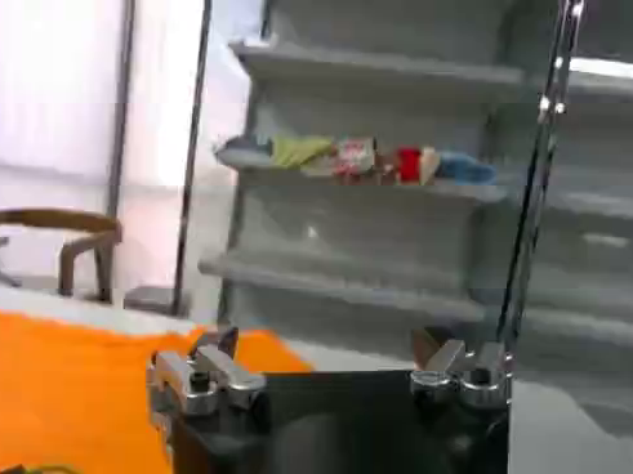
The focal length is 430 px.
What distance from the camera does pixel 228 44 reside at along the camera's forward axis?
1.26m

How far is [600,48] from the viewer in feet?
3.71

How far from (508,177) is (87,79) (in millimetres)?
1965

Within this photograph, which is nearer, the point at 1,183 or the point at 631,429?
the point at 631,429

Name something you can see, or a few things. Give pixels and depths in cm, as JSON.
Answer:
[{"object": "T-shirt", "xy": [16, 372], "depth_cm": 39.6}]

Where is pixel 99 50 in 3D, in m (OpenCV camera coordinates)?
(-1.037, -0.890, 2.041)

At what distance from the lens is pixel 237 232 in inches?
59.94

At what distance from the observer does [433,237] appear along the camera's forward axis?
148.6 centimetres

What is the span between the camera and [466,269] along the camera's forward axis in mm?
1405

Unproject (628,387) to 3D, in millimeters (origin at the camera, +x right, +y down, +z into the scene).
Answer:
(953, 458, 1282)

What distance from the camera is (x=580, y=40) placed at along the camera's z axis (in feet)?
3.69

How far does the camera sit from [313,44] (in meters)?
1.36

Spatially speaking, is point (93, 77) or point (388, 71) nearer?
point (388, 71)

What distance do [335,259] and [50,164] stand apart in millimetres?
1686

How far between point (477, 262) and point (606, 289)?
36.8 cm

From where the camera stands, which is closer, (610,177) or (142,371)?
(142,371)

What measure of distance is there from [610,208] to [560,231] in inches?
5.41

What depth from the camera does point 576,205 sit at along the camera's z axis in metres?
1.14
